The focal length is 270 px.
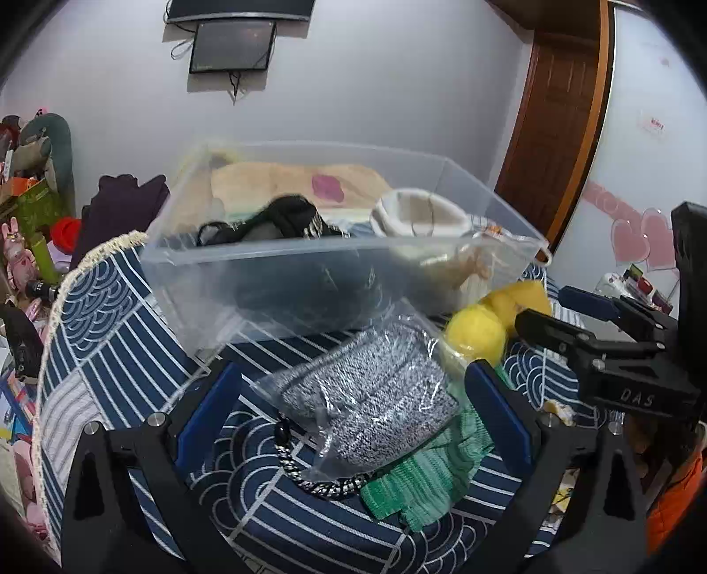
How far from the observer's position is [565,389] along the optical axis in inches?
6.63

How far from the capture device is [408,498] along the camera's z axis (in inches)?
3.83

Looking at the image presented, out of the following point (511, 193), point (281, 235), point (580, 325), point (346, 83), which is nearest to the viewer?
point (281, 235)

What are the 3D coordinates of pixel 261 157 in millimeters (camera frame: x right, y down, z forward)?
(-82, -114, 214)

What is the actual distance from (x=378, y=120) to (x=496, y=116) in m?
1.074

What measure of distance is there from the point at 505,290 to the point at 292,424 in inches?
6.74

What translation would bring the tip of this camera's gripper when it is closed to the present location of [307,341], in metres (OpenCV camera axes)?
(-0.028, 0.000, 0.031)

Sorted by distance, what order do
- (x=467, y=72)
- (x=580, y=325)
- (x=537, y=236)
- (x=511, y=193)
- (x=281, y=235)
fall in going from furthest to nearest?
(x=511, y=193) → (x=467, y=72) → (x=580, y=325) → (x=537, y=236) → (x=281, y=235)

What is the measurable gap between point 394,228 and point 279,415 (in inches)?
5.89

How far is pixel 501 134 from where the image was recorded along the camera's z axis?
176.3cm

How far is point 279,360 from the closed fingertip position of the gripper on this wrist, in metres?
0.048

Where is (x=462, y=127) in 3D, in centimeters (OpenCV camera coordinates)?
(78.8, -114.2, 161.2)

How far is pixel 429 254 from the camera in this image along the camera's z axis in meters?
0.139

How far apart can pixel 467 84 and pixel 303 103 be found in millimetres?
1158

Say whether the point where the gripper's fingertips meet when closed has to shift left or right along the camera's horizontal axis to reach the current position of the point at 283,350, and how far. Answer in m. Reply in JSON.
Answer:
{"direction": "left", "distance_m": 0.042}

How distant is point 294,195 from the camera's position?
0.142 metres

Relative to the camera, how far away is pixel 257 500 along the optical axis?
0.095 metres

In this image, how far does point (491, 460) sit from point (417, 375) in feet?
0.281

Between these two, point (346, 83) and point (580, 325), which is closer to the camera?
point (580, 325)

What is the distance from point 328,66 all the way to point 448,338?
1534 mm

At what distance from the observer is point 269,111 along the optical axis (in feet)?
3.794

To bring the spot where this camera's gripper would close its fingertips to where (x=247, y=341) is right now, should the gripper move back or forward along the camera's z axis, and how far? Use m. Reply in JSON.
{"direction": "forward", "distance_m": 0.022}

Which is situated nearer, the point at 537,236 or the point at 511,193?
the point at 537,236

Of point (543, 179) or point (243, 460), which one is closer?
point (243, 460)

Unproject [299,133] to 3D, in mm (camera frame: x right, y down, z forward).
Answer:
(-295, -829, 1301)

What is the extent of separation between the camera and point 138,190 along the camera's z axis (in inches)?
21.47

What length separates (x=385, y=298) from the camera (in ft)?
0.519
